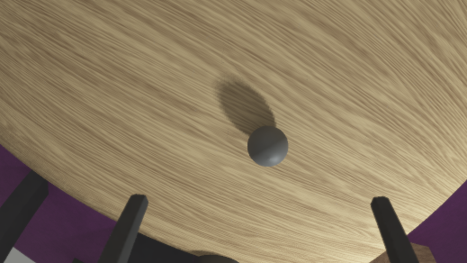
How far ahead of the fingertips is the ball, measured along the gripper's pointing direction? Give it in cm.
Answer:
About 11.6 centimeters
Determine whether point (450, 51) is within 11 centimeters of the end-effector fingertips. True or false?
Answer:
False
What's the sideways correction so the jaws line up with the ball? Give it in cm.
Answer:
Right: 0.6 centimeters
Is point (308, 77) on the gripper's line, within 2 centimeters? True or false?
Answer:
False
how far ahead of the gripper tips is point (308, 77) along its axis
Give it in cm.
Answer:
About 15.5 centimeters
